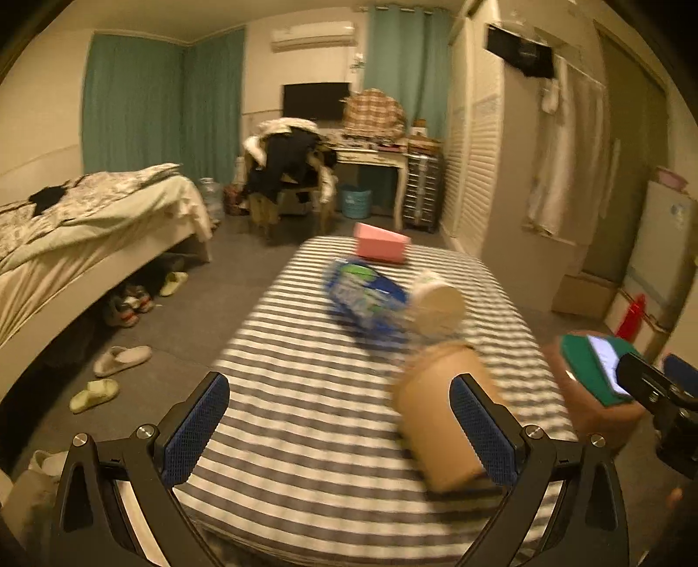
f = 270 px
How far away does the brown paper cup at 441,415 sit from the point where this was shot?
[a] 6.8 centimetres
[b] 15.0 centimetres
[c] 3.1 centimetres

b

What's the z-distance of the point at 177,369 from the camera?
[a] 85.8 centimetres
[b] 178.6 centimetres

a

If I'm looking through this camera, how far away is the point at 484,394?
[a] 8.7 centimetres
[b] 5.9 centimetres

a

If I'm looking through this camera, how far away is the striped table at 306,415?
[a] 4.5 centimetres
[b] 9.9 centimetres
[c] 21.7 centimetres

c

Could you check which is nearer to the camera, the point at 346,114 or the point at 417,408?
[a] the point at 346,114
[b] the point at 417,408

b

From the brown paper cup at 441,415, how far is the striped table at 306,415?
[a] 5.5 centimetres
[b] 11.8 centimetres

b

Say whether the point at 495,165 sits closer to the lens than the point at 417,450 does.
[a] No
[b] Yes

a

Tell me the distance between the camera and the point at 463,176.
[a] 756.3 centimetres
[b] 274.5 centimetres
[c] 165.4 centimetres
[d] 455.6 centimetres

c

